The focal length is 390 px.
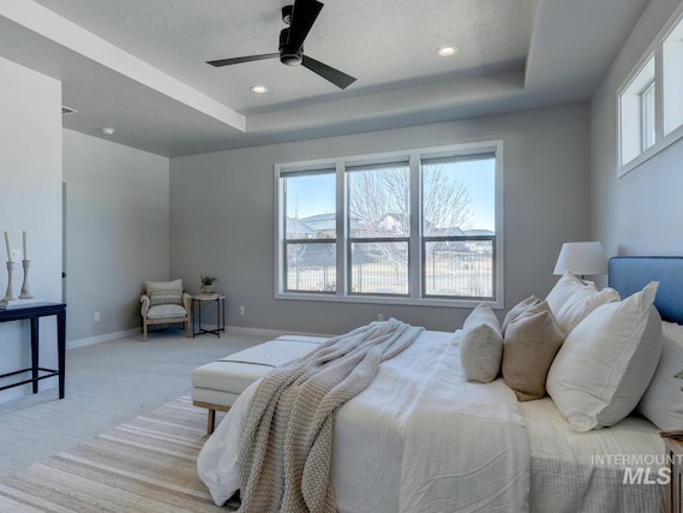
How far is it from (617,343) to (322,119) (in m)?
4.00

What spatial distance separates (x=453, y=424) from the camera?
4.80 feet

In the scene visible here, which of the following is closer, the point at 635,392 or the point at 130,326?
the point at 635,392

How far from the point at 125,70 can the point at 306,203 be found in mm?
2755

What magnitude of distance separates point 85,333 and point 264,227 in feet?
9.05

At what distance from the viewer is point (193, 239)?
611 centimetres

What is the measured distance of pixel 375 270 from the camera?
5192 mm

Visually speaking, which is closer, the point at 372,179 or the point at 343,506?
the point at 343,506

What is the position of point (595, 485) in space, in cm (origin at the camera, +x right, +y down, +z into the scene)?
(82, 74, 128)

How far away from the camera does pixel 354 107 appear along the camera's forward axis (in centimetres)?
456

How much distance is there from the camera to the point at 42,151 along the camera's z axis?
3.37 meters

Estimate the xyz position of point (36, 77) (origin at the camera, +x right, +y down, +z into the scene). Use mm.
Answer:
(-2668, -1564, 3275)

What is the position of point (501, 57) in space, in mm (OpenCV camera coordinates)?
(1462, -1832, 3629)

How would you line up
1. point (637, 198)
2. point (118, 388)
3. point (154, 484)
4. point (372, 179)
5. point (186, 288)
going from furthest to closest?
point (186, 288), point (372, 179), point (118, 388), point (637, 198), point (154, 484)

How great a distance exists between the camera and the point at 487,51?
11.5ft

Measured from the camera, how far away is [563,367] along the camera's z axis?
162cm

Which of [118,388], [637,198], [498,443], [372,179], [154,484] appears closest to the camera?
[498,443]

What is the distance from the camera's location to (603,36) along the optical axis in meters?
2.84

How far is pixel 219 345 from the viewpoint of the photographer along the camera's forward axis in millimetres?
4967

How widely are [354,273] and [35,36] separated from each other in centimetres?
397

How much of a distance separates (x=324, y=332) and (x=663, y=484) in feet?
13.9

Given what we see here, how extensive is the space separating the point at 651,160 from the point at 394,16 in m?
2.02

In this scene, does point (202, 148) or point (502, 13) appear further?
point (202, 148)
